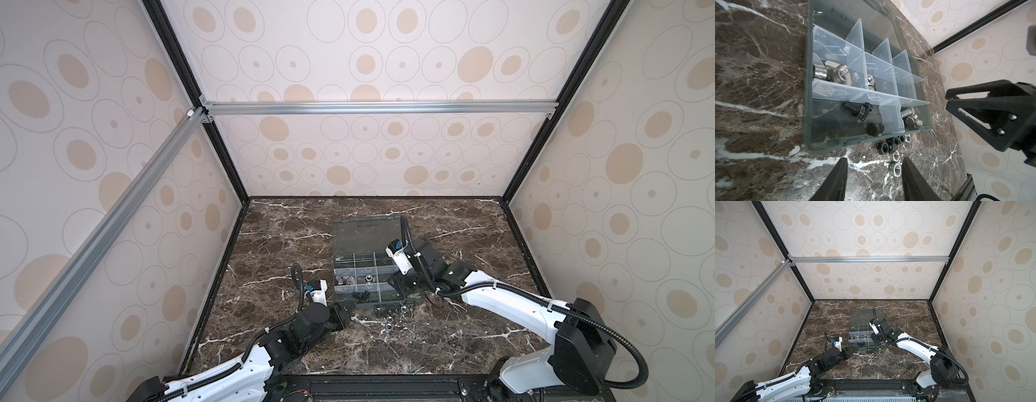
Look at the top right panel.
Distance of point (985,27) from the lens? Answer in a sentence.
Seen from the camera, point (985,27) lies at a depth of 623 mm.

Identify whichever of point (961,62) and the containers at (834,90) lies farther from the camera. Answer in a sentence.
From the camera's viewpoint, the farther of point (961,62) and the containers at (834,90) is point (961,62).

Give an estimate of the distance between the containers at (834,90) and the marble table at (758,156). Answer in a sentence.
The segment joining the containers at (834,90) and the marble table at (758,156) has a length of 99 mm.

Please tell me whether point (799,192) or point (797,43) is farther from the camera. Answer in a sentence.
Between point (799,192) and point (797,43), the one lying at greater depth is point (797,43).

